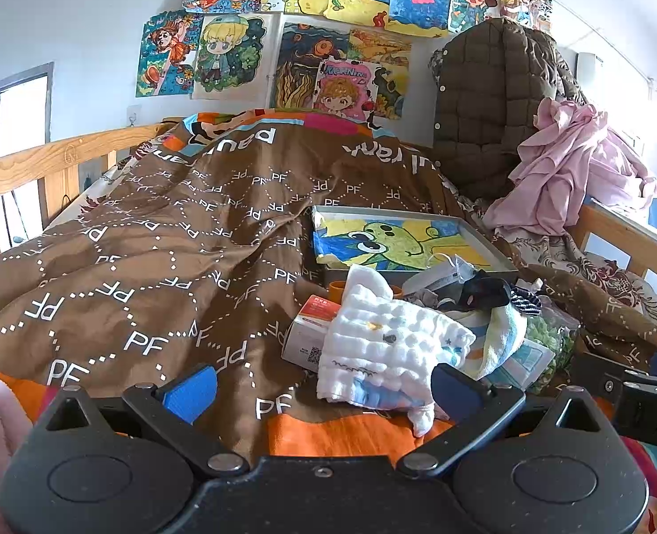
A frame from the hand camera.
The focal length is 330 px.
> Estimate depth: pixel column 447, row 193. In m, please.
about 0.803 meters
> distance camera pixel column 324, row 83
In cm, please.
about 115.2 centimeters
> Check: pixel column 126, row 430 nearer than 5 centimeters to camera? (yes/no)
no
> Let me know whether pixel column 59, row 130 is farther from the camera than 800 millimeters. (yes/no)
yes
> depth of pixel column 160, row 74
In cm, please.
about 103.5 centimeters
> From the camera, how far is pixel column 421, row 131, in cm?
about 128.4 centimeters
